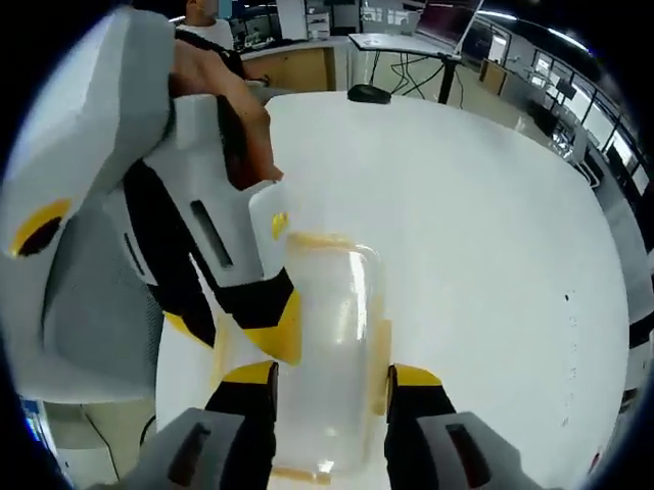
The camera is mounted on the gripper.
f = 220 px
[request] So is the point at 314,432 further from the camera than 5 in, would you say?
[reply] Yes
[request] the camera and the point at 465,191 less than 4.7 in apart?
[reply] No
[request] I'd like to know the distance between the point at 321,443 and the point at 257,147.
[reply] 9.3 in
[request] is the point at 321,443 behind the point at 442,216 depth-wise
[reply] No
